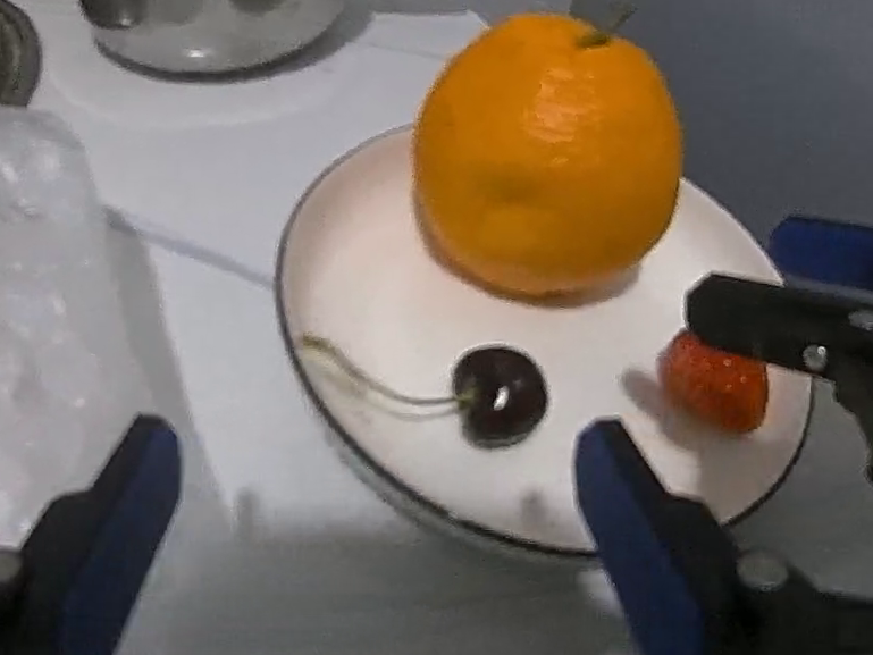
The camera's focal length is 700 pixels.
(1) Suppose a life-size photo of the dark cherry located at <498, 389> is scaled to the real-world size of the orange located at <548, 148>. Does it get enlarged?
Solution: Yes.
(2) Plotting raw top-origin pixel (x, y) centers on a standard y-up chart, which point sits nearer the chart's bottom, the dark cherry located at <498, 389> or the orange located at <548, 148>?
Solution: The orange.
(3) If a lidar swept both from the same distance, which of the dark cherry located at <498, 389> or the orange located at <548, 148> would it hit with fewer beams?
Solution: The dark cherry.
